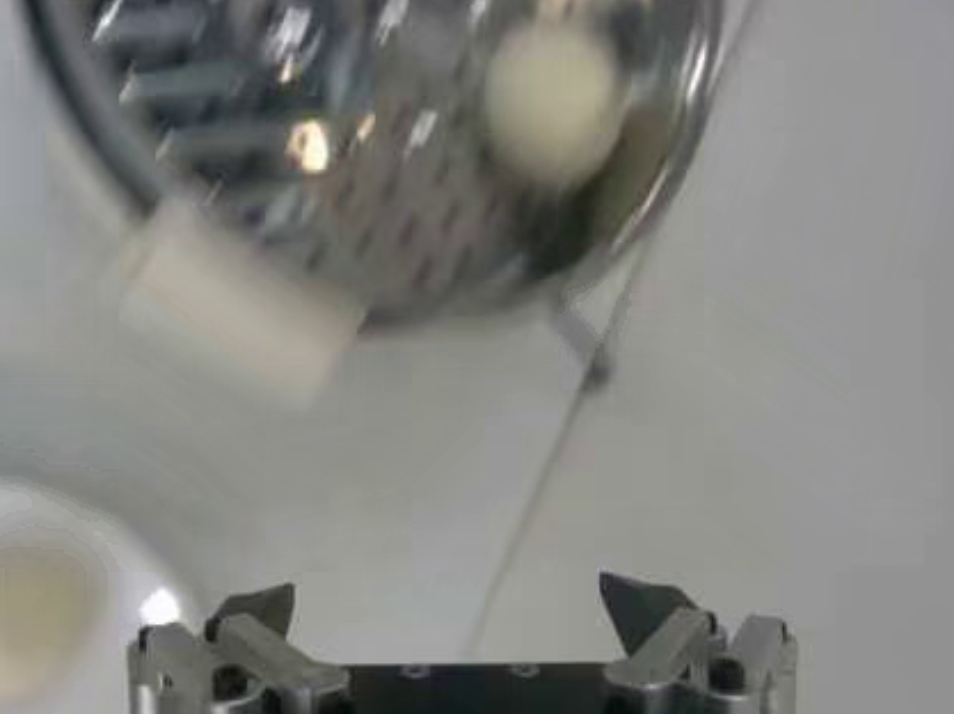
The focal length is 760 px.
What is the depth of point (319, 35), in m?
0.35
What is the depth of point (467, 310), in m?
0.37
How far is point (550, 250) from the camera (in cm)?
38.4
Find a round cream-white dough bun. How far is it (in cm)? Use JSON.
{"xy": [557, 78], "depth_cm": 37.2}
